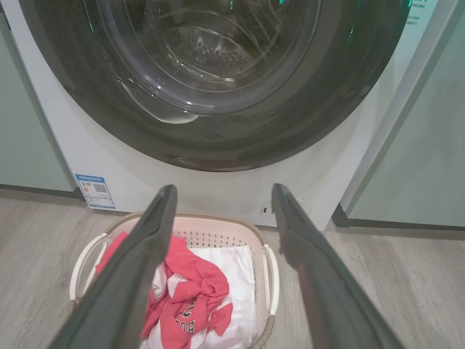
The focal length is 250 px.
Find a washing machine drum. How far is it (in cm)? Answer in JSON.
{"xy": [219, 75], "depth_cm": 40.7}
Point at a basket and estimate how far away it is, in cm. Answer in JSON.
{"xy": [207, 231], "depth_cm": 49.6}
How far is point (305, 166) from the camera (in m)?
0.482
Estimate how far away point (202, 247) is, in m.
0.522
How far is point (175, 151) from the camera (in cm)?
43.1
